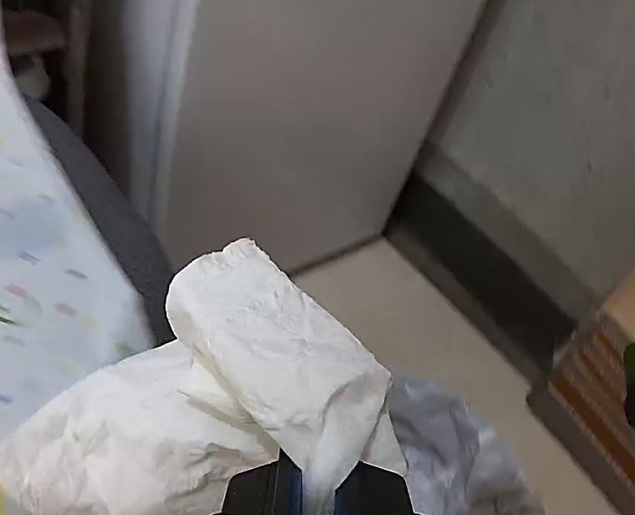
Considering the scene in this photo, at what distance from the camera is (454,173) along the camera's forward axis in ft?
3.09

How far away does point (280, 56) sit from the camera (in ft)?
1.71

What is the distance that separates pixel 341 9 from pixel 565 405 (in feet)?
2.51

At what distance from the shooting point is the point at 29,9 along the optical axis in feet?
2.33

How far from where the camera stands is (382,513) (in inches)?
3.18

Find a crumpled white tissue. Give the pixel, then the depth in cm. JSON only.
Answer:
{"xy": [228, 396], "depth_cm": 11.1}

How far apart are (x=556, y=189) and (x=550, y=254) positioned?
4.76 inches

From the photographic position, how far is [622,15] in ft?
1.99

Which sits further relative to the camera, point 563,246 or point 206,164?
point 563,246

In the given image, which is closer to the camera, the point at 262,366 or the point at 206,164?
the point at 262,366

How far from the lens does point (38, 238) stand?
0.18 m

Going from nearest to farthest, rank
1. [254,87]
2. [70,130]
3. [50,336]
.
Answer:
[50,336] < [70,130] < [254,87]

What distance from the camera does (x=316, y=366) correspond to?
11.1cm

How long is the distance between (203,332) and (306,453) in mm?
38

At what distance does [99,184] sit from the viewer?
0.730 feet

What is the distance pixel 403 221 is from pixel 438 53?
1.403ft

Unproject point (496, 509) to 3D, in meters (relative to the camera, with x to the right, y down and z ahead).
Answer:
(0.151, 0.207, 0.358)

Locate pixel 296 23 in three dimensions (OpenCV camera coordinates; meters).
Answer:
(-0.022, -0.255, 0.502)
